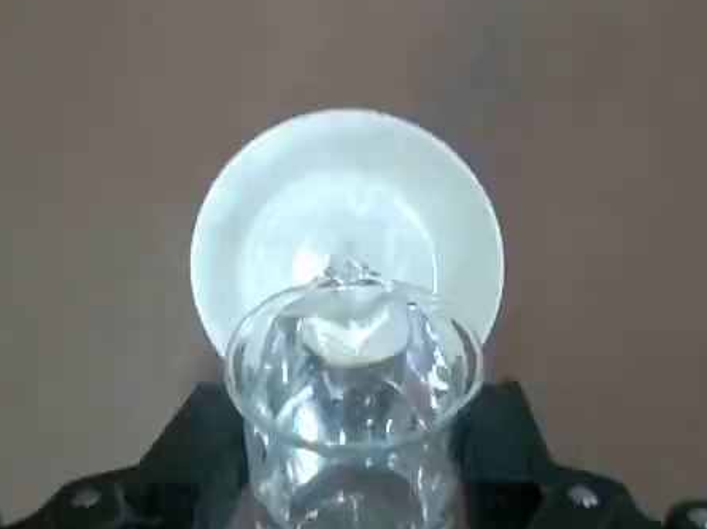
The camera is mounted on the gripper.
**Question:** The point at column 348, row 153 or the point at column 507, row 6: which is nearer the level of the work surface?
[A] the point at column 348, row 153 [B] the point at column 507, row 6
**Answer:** [B] the point at column 507, row 6

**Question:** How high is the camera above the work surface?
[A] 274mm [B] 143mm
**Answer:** [A] 274mm

